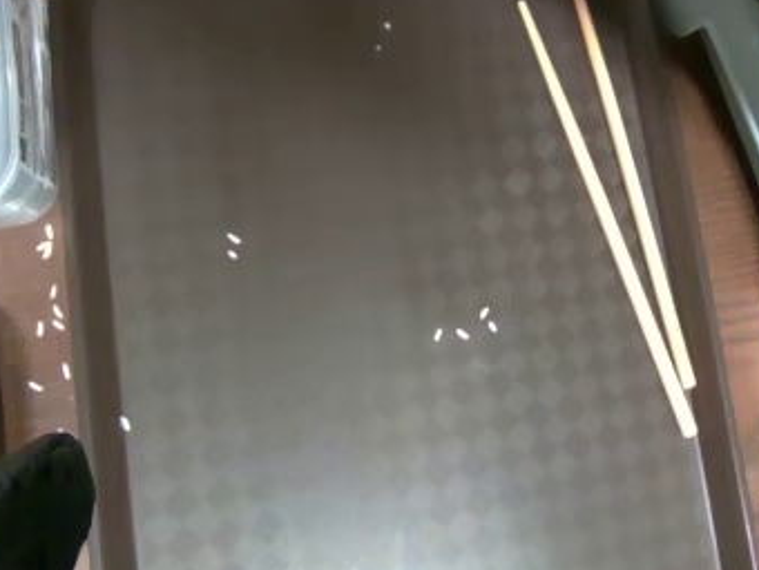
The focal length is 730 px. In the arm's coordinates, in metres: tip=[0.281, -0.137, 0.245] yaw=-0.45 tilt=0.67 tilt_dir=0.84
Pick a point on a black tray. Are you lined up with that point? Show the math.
Black tray: pixel (364, 468)
Spot straight below the gripper: (314, 382)
Gap right in the picture: about 0.025 m
Gap up in the picture: about -0.038 m
Picture right, in the arm's axes = (cos(yaw), sin(yaw)) = (cos(-0.45), sin(-0.45)) = (0.900, -0.435)
Picture up, in the arm's axes = (-sin(yaw), cos(yaw)) = (0.435, 0.900)
Move = gap right * picture right + gap up * picture up = 0.025 * (0.900, -0.435) + (-0.038) * (0.435, 0.900) = (0.006, -0.045) m
Goal = tip + move = (0.281, -0.137) + (0.006, -0.045) = (0.287, -0.182) m
Distance to move = sqrt(0.006^2 + (-0.045)^2) = 0.045 m
Lined up (within 0.02 m)? 0.045 >= 0.02, so no
